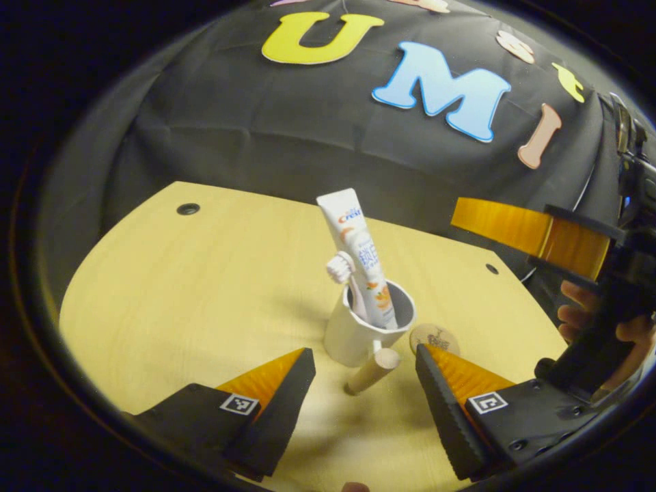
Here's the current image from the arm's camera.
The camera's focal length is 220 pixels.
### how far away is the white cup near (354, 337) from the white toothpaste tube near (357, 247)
4.0 inches.

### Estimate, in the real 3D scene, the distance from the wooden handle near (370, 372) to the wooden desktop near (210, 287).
9.5 inches.

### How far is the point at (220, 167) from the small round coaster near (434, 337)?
27.7 inches.

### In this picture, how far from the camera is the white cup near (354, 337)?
7.5 inches.

